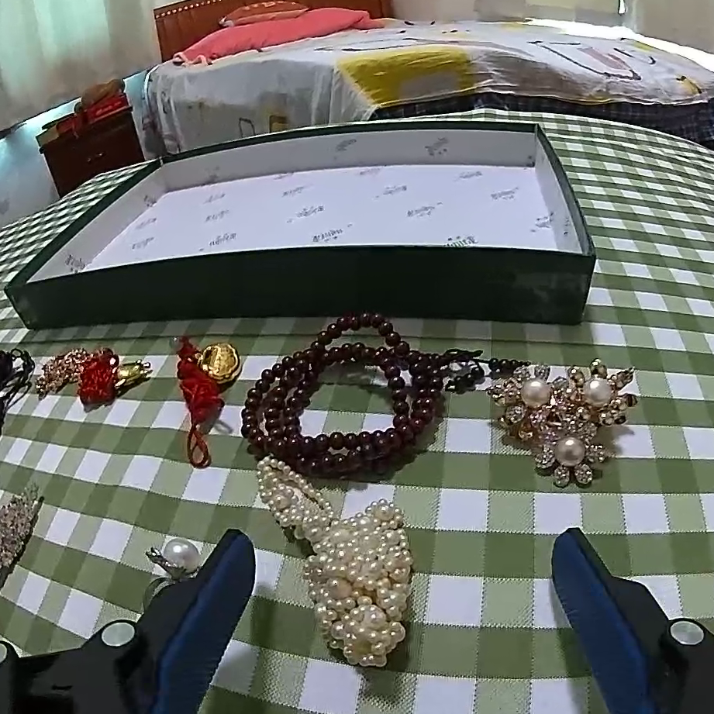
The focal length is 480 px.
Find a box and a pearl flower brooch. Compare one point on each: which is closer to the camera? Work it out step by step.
Box: pixel (458, 219), depth ≈ 26.3 cm
Pearl flower brooch: pixel (557, 419), depth ≈ 14.4 cm
Depths: 14.4 < 26.3
Answer: pearl flower brooch
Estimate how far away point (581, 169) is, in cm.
32.7
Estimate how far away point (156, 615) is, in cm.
7.7
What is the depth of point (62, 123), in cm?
140.4
